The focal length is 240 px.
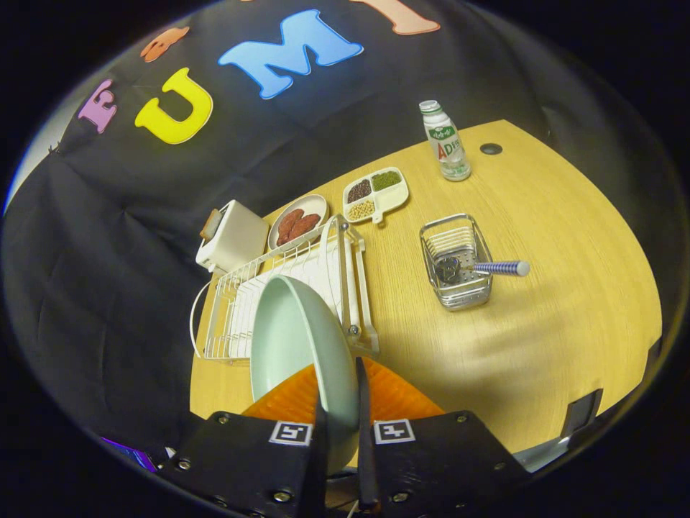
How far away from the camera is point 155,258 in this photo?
2.655 ft

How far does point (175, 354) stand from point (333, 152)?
1098 millimetres

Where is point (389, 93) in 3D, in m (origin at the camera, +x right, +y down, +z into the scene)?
(0.122, -0.538, 0.495)

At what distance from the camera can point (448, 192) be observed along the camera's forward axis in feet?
1.357

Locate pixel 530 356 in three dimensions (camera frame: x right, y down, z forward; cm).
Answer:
(23.5, 13.8, 20.3)

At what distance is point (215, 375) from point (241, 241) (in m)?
0.440

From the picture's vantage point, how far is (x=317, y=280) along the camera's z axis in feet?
1.513

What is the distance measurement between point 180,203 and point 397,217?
0.829 m

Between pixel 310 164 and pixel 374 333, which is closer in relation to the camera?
pixel 374 333

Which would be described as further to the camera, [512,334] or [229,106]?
[229,106]

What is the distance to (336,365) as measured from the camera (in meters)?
0.100

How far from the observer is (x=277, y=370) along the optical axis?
8.29 inches

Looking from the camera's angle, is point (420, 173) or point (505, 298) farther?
point (420, 173)

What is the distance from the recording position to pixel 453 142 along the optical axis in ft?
1.075

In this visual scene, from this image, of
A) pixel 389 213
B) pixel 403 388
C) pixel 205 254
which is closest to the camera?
pixel 403 388

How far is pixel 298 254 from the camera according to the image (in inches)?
21.15

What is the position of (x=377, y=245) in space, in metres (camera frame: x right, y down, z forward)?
(0.061, -0.029, 0.439)

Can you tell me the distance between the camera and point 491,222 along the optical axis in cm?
33.3

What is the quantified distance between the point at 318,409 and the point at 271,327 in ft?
0.531

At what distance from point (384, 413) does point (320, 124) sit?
0.739m

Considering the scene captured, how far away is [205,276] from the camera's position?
1026 millimetres

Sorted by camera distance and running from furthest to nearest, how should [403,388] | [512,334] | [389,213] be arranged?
[389,213] → [512,334] → [403,388]

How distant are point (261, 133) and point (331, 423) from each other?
2.525 feet
